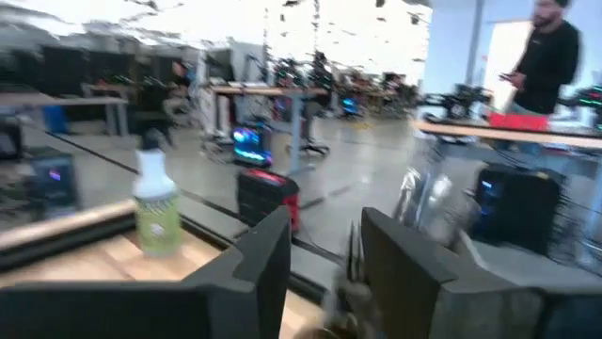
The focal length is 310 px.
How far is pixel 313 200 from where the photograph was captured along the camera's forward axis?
2.744m

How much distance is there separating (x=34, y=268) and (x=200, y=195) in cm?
234.7

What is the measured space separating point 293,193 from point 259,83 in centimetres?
217.4

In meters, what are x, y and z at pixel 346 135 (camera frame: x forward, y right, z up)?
(5.365, 0.825, 0.571)

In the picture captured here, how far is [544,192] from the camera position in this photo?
1825 mm

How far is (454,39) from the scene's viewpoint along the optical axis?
431.6 cm

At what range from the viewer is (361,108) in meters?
5.187

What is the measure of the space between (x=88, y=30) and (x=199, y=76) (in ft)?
5.444

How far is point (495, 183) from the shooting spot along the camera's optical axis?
197.8cm

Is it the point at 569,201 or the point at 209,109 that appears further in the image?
the point at 209,109

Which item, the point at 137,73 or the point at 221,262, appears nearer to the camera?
the point at 221,262

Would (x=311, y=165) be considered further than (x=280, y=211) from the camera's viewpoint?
Yes

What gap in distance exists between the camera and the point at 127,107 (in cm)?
472.9

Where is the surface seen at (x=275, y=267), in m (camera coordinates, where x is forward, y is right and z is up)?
(0.071, -0.006, -0.023)

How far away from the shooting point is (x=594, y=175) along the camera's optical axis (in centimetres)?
192.6

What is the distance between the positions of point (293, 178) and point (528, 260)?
84.30 inches

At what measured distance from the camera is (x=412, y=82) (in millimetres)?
4958
